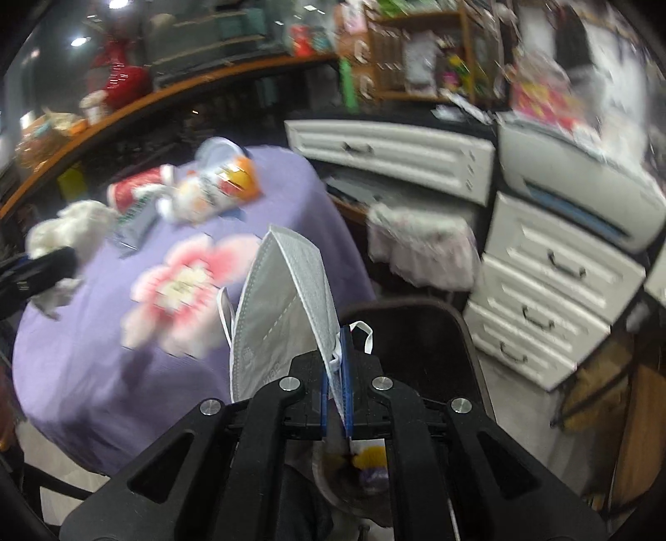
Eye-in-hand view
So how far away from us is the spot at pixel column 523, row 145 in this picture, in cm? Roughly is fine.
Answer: 34 cm.
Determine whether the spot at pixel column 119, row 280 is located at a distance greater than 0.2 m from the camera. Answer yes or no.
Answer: Yes.
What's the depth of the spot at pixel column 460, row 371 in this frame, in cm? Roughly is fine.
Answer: 31 cm.
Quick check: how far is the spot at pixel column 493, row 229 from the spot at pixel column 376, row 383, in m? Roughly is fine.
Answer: 0.60 m.
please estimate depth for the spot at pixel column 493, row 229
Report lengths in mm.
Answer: 527 mm.
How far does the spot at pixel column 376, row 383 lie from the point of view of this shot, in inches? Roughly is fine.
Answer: 3 in.
